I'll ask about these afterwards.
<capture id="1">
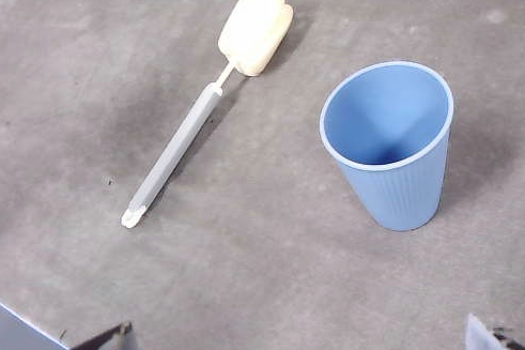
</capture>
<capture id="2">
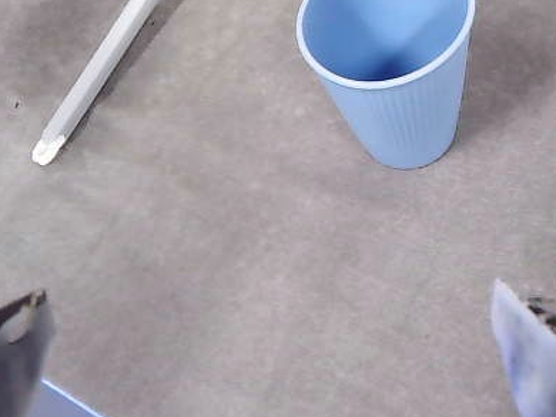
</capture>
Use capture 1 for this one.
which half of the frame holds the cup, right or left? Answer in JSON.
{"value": "right"}
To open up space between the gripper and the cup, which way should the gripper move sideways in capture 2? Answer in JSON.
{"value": "left"}
